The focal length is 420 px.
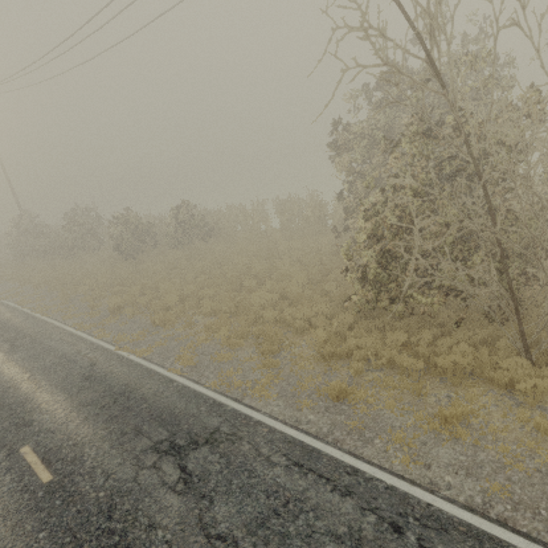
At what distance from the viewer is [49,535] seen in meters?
6.46

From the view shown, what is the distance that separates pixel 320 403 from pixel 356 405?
782mm

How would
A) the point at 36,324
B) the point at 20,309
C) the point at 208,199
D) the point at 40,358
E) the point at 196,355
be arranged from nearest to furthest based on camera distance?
1. the point at 196,355
2. the point at 40,358
3. the point at 36,324
4. the point at 20,309
5. the point at 208,199

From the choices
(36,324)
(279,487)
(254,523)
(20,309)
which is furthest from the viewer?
(20,309)

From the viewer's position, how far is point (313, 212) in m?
23.1

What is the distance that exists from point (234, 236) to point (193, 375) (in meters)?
15.6

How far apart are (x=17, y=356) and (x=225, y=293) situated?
24.8 feet

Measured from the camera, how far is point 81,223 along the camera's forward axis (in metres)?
30.6

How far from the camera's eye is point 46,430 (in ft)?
31.2

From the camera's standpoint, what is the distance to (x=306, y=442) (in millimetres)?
7453

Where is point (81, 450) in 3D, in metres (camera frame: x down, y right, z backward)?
(3.71, -4.03, -8.51)

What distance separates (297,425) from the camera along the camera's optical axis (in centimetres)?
818

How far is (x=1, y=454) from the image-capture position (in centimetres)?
898

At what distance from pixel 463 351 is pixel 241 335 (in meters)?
6.29

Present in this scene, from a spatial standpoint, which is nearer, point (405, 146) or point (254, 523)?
point (254, 523)

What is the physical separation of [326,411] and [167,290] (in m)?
11.2

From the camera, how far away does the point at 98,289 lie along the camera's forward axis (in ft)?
69.1

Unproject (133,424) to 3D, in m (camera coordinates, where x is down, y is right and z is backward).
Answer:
(3.36, -3.13, -9.09)

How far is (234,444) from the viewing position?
7.77m

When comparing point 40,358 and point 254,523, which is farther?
point 40,358

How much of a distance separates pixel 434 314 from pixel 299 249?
10052mm

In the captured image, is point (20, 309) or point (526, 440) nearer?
point (526, 440)
